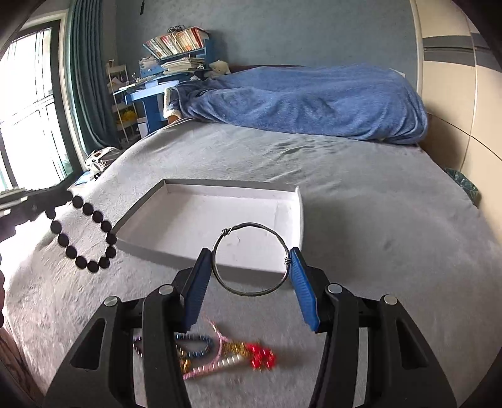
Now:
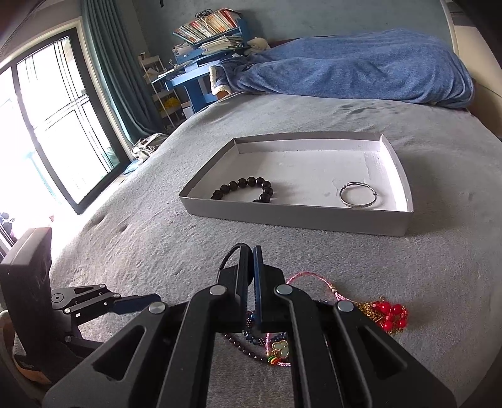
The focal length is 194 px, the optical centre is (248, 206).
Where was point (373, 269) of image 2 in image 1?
[254, 315]
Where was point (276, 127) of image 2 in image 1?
[208, 166]
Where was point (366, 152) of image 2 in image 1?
[280, 202]
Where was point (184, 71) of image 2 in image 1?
[144, 87]
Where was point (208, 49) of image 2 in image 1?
[169, 69]
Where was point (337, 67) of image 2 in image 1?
[286, 101]
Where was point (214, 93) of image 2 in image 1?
[165, 116]
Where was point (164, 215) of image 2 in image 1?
[100, 247]
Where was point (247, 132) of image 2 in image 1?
[180, 168]
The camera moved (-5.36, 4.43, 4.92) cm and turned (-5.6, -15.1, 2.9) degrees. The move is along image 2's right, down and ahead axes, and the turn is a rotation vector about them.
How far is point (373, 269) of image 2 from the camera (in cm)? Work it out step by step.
Same point in image 1: (254, 315)
Lens distortion: too large to triangulate
Depth by eye ≈ 14.8 cm
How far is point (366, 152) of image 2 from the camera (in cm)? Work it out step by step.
Same point in image 1: (280, 202)
Lens distortion: too large to triangulate
Depth by eye ≈ 28.1 cm
